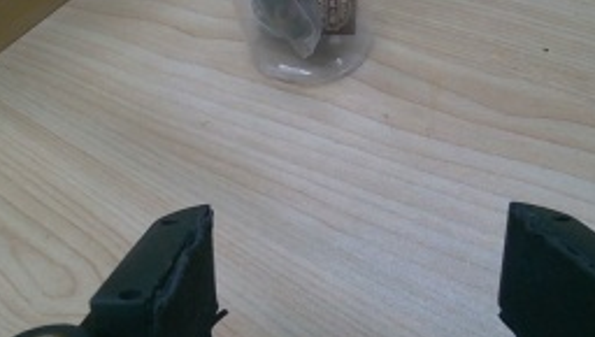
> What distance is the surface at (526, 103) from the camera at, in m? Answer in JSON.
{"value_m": 0.175}
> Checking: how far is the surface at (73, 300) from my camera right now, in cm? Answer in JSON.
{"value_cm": 15.1}
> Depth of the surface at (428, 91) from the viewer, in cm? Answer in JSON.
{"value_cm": 18.5}
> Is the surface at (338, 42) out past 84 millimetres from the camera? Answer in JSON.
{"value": true}
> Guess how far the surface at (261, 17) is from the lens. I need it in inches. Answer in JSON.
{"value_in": 7.2}
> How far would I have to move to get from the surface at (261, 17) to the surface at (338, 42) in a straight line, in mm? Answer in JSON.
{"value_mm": 29}
